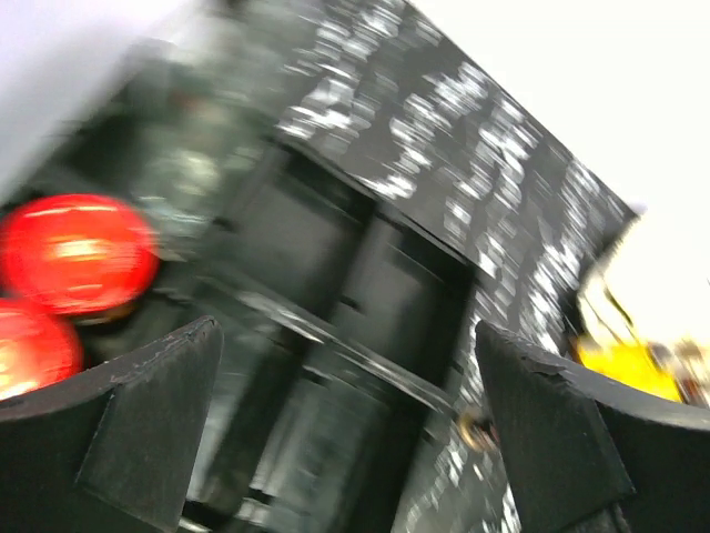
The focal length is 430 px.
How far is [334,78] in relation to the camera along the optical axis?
1.654 ft

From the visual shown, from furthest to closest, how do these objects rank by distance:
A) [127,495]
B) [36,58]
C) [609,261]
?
[609,261], [36,58], [127,495]

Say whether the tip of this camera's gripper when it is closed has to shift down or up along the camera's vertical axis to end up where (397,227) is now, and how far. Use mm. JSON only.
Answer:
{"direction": "up", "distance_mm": 59}

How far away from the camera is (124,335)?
28.3cm

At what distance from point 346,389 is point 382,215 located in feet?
0.561

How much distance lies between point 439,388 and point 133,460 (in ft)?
1.054

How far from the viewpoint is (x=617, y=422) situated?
71mm

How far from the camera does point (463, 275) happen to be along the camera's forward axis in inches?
18.08

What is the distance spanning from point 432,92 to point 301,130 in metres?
0.207

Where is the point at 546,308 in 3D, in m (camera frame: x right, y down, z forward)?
(0.253, 0.050, 0.575)

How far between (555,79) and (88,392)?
679 mm

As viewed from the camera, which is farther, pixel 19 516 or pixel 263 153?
pixel 263 153

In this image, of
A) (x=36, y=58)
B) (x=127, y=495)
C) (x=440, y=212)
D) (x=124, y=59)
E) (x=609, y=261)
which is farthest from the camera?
(x=609, y=261)

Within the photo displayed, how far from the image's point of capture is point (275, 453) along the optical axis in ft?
1.004

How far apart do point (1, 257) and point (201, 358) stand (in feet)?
0.549

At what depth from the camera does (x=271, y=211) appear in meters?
0.427

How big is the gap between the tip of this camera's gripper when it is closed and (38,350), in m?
0.168

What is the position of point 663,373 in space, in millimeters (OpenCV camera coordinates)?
(348, 116, 484)

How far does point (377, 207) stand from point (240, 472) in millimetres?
260

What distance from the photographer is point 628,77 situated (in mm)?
553

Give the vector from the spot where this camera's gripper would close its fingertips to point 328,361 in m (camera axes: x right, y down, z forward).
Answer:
(-0.020, 0.052, 0.190)

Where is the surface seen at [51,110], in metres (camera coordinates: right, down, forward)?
(-0.270, -0.142, 0.379)

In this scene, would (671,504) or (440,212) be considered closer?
(671,504)

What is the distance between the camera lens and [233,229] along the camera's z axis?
1.066 feet

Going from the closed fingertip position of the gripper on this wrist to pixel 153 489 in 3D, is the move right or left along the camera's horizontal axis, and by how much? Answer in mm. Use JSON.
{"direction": "left", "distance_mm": 44}

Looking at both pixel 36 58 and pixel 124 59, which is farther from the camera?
pixel 124 59

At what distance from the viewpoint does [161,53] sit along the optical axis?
34.5 cm
